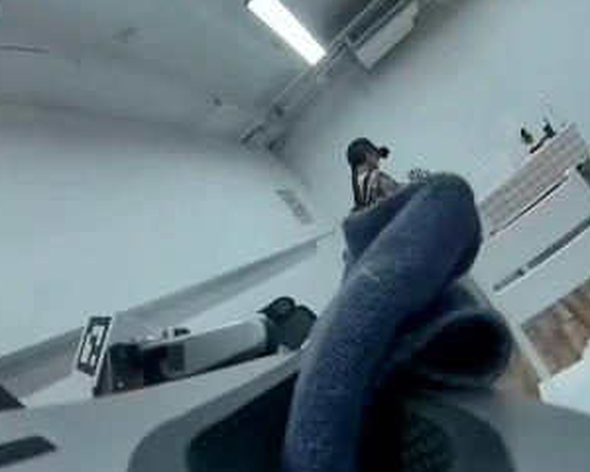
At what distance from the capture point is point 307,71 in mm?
3214

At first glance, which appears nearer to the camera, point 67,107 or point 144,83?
point 67,107

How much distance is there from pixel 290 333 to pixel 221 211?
3.912 feet

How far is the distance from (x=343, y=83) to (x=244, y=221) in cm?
249.2

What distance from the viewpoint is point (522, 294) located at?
586mm

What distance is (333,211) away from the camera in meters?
4.169

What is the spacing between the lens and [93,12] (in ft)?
4.991

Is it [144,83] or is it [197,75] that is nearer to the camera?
[144,83]

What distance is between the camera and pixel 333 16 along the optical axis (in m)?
2.965

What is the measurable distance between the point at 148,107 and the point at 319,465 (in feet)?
9.575

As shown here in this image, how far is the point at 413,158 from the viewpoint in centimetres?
351.6

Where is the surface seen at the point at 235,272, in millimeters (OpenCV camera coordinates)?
(-464, 281, 2310)

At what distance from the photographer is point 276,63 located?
309.0 cm

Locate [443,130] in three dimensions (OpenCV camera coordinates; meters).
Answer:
(1.825, -1.307, 3.283)

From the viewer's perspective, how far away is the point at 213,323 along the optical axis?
76.45 inches

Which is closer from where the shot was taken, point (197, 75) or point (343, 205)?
point (197, 75)

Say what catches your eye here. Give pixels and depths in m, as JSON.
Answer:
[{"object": "cloth", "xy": [400, 284], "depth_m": 0.070}]

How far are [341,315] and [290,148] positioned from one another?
175.43 inches
